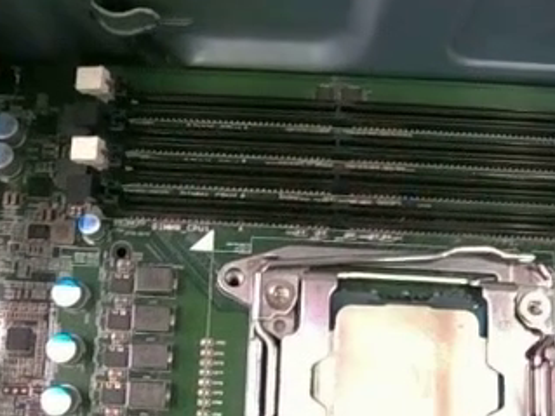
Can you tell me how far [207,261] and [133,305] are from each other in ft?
0.08

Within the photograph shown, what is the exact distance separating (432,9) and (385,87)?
32 mm

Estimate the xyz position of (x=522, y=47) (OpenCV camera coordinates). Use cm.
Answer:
(6.7, -4.3, 20.0)

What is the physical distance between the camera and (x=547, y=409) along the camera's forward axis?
0.595 feet

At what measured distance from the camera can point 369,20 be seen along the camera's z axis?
0.623 feet

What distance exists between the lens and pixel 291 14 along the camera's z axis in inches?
7.54

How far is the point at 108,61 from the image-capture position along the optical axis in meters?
0.21

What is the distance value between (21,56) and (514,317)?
0.16 metres

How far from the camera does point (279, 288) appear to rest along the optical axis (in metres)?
0.19

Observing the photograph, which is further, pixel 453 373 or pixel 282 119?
pixel 282 119

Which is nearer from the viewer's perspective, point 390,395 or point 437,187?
point 390,395

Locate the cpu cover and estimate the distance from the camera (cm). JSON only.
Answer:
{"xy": [284, 373], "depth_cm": 18.0}

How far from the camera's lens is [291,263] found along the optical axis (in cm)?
18.9

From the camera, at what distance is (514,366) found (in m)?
0.18

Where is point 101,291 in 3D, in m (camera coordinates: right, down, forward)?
(-0.049, 0.023, 0.188)

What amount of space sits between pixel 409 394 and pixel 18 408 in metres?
0.10

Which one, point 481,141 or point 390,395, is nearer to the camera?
point 390,395

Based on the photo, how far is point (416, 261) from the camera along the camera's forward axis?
0.19 metres
